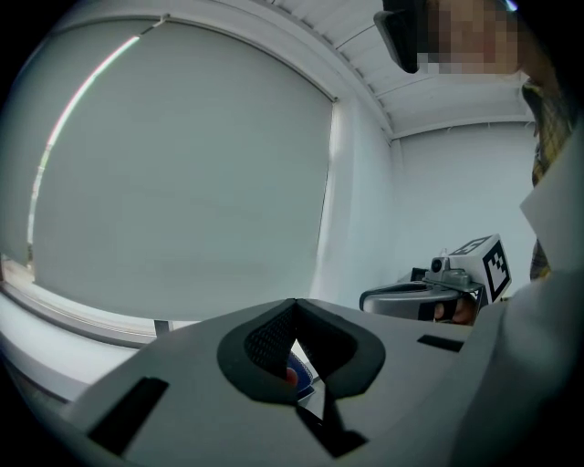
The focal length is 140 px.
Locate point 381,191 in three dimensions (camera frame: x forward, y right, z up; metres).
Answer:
(1.183, 0.870, 0.404)

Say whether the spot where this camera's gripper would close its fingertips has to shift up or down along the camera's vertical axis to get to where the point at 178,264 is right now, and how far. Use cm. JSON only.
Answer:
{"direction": "down", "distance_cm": 8.4}

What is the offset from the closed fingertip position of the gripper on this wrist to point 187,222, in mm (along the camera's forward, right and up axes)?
(396, -460, 97)

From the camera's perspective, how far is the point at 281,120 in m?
0.754

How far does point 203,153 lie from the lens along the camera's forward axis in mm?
518

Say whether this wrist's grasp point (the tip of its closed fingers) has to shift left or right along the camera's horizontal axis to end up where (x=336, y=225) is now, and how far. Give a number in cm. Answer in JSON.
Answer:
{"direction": "right", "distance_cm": 28.4}

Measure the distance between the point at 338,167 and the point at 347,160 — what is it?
0.083 m

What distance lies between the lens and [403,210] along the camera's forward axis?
55.59 inches

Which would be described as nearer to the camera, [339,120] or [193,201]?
[193,201]

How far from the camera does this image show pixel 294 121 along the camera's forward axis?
81.4 cm

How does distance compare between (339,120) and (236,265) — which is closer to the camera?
(236,265)

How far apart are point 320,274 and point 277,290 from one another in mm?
321

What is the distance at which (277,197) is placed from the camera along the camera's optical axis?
770 millimetres

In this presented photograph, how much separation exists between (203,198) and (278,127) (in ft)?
2.077

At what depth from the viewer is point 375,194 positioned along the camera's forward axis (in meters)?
1.080

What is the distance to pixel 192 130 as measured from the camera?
473mm

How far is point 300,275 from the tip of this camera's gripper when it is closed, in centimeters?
81.2

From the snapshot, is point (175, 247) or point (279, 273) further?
point (279, 273)

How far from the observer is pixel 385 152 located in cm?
134.1

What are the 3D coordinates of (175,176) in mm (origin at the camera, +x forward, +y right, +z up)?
(460, -501, 239)

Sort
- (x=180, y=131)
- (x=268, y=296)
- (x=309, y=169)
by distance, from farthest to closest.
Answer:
(x=309, y=169)
(x=268, y=296)
(x=180, y=131)

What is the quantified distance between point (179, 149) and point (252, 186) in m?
0.394

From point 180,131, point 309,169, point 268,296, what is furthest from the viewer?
point 309,169

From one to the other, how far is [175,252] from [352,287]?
3.458ft

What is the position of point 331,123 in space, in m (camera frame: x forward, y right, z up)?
(1.049, 0.356, 1.003)

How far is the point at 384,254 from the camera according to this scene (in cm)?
125.1

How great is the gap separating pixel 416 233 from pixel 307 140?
154.2cm
